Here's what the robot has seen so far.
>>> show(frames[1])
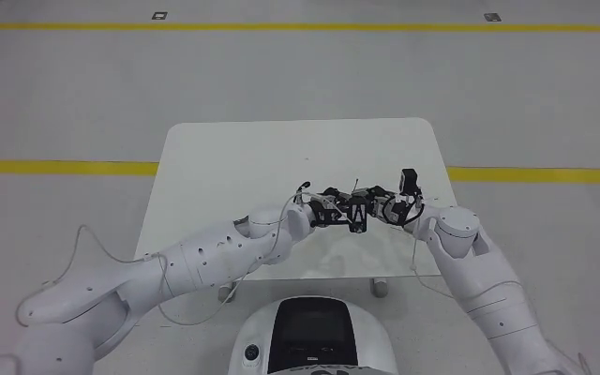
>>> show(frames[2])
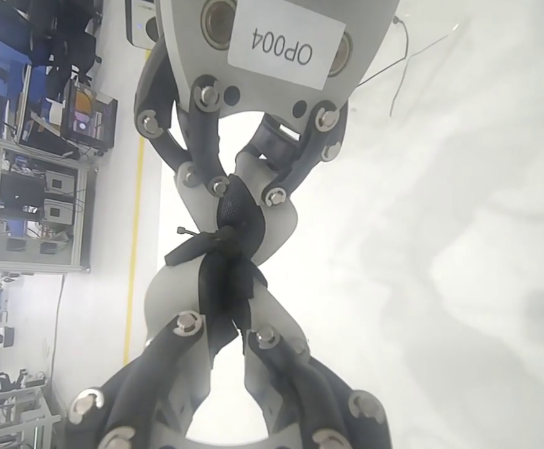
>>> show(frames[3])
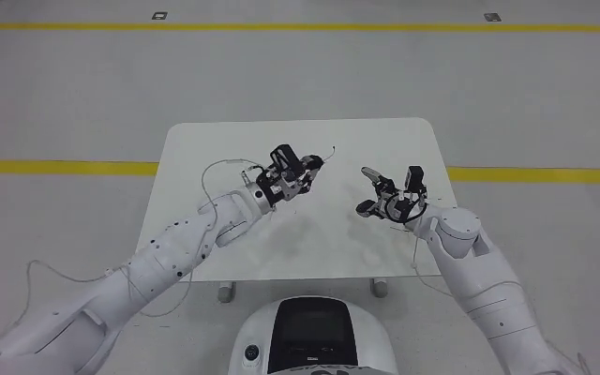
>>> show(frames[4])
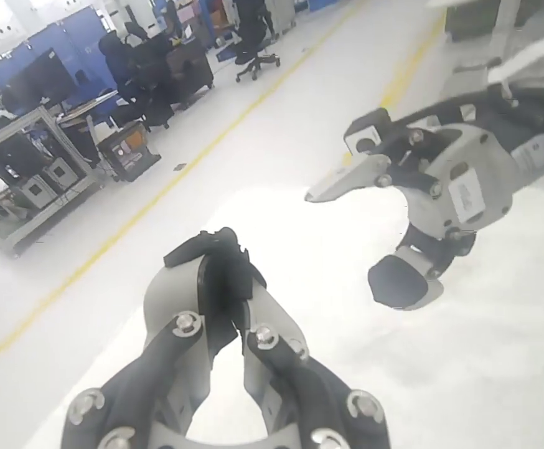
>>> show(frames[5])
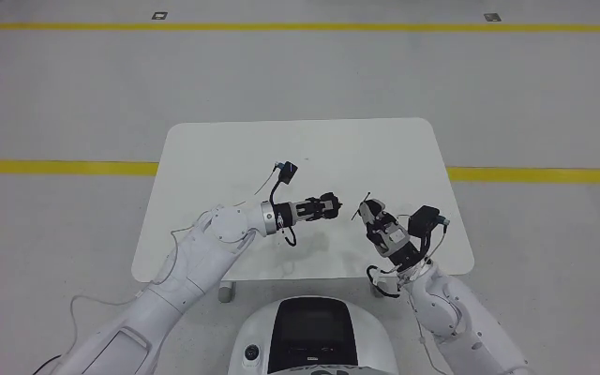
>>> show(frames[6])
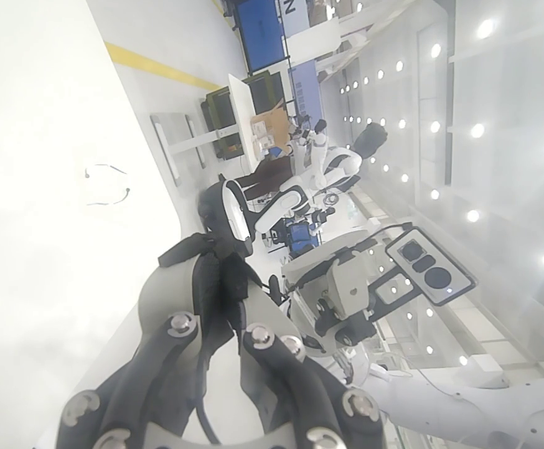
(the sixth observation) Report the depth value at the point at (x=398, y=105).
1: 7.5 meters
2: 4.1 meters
1
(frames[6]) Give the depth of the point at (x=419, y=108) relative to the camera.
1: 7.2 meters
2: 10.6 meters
1
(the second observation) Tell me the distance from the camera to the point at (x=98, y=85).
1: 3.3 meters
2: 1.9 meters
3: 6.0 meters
1
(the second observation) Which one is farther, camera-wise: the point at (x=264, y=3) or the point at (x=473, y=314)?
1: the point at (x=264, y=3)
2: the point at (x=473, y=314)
2
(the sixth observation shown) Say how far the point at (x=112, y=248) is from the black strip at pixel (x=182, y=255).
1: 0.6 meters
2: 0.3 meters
2
